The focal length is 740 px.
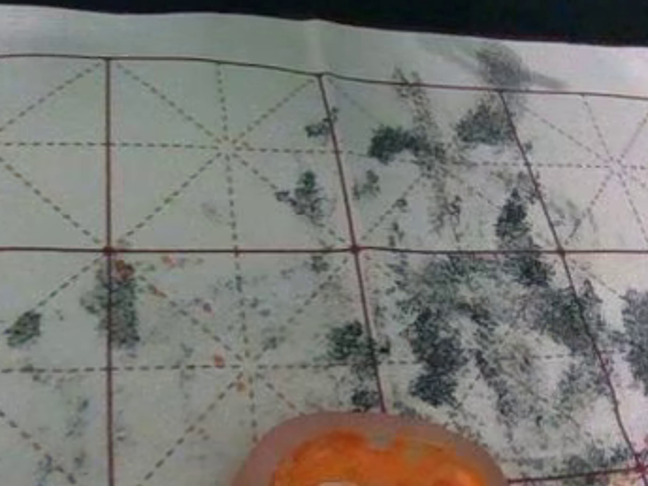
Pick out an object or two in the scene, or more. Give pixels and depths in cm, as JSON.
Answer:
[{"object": "ink dish", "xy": [275, 473], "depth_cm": 23.2}]

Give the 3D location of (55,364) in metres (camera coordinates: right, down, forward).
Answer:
(-0.093, 0.042, 0.253)

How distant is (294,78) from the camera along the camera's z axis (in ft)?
1.173

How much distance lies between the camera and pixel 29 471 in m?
0.232

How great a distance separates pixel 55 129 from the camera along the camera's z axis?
308 mm

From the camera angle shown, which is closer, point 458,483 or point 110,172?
point 458,483

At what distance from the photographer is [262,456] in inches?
9.28

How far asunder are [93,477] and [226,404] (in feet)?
0.168

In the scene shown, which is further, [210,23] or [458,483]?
[210,23]

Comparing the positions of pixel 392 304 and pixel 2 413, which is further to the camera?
pixel 392 304

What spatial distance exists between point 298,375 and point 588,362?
0.406ft

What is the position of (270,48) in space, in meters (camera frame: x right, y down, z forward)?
(-0.026, -0.095, 0.365)

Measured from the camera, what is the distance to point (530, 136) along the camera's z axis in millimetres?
377

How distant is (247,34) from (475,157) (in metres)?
0.126

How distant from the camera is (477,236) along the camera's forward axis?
0.332 meters

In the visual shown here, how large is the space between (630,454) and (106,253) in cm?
21.7

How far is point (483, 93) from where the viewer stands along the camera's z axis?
15.21 inches

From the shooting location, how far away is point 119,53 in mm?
339
